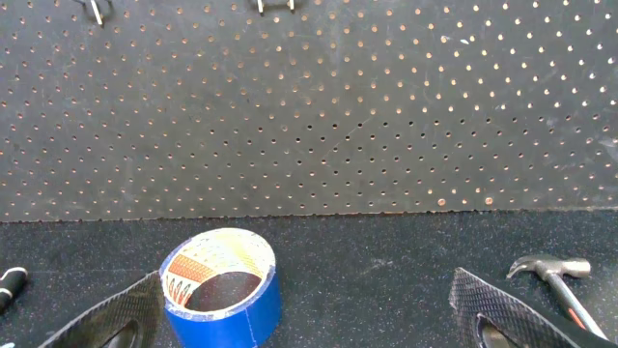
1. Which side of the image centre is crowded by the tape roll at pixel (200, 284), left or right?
left
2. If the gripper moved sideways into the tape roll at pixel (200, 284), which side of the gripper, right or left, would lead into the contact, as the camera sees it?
left
